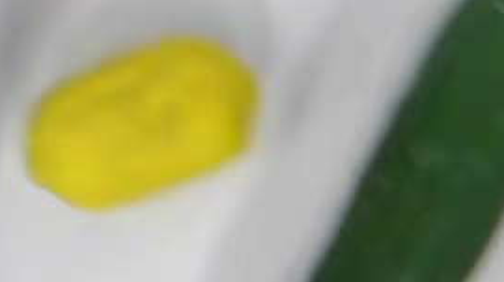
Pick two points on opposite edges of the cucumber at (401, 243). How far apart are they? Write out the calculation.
Actual size: about 3.7 cm
Opposite edges: (346, 212), (465, 279)
Size in the image = sqrt((465 - 346)^2 + (279 - 212)^2) = 137 px
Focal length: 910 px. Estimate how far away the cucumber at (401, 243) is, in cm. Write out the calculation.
Distance = focal length * actual size / size in the image = 910 * 3.7 / 137 = 24.6 cm
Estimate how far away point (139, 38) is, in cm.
30.4
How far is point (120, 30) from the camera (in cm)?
30.6
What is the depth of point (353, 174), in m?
0.28
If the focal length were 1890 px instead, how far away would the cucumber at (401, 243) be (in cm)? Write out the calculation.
Distance = focal length * actual size / size in the image = 1890 * 3.7 / 137 = 51.0 cm
